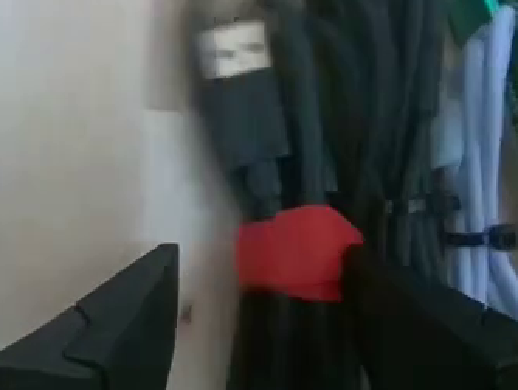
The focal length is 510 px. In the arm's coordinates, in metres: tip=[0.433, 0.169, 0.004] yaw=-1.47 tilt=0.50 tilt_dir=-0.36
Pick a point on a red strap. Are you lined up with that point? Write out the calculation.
Red strap: at (292, 247)
Spot straight below the gripper: (263, 261)
Error right in the picture ≈ 0.002 m
Error up in the picture ≈ 0.003 m
Picture right, in the arm's axes = (cos(yaw), sin(yaw)) = (cos(-1.47), sin(-1.47)) = (0.101, -0.995)
Picture up, in the arm's axes = (-sin(yaw), cos(yaw)) = (0.995, 0.101)
Move = error right × picture right + error up × picture up = 0.002 × (0.101, -0.995) + 0.003 × (0.995, 0.101) = (0.003, -0.002) m
Goal = tip + move = (0.433, 0.169) + (0.003, -0.002) = (0.436, 0.167) m
Length of the move = √(0.003² + (-0.002)²) = 0.004 m
Lined up (within 0.02 m)? 0.004 < 0.02, so yes
